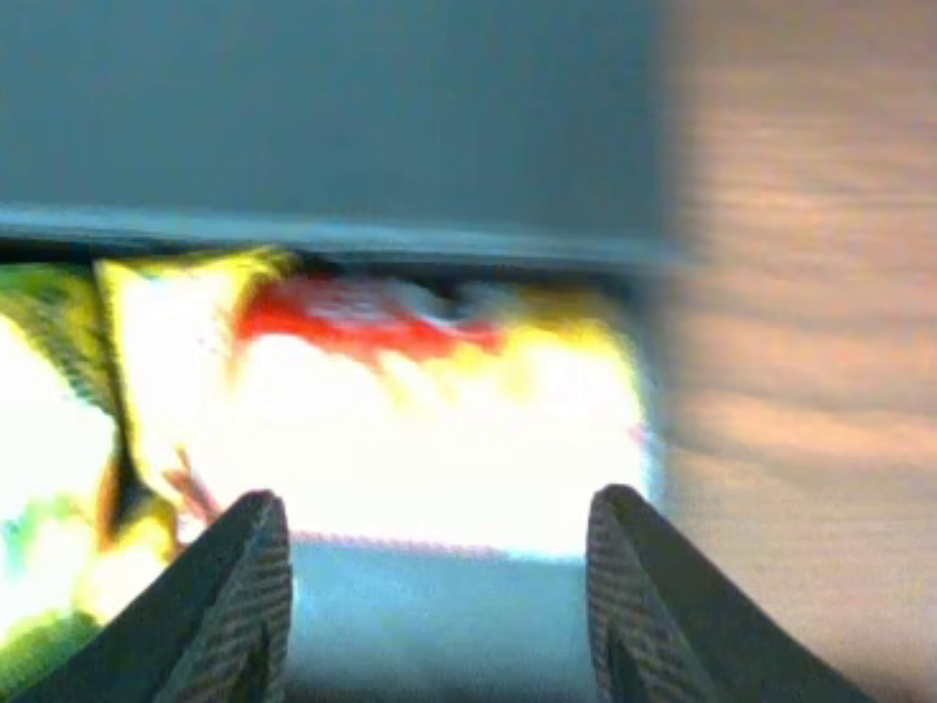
Looking down the gripper's axis, the fingertips are behind the lid by 14.1 centimeters.
To line up with the lid, the gripper must shift left.
Relative to my fingers, the yellow-green snack packet at (x=14, y=350) is on my left.
